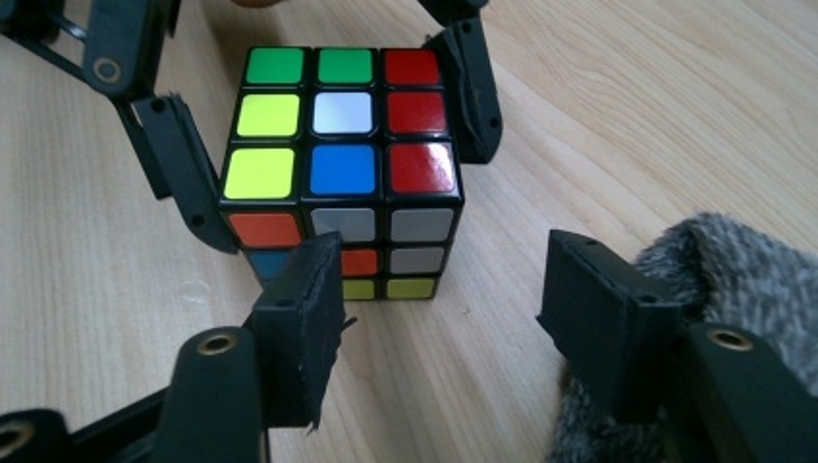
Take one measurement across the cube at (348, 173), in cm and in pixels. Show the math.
Physical size: about 4.7 cm
Opposite edges: (223, 172), (458, 175)
Apparent size = sqrt((458 - 223)^2 + (175 - 172)^2) = 235 px
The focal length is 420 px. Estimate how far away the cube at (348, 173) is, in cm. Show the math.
Depth = focal length * physical size / apparent size = 420 * 4.7 / 235 = 8.4 cm
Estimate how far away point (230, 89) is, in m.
0.189
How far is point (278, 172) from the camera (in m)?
0.082
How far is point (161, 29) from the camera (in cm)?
9.8
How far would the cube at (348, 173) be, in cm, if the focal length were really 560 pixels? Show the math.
Depth = focal length * physical size / apparent size = 560 * 4.7 / 235 = 11.2 cm
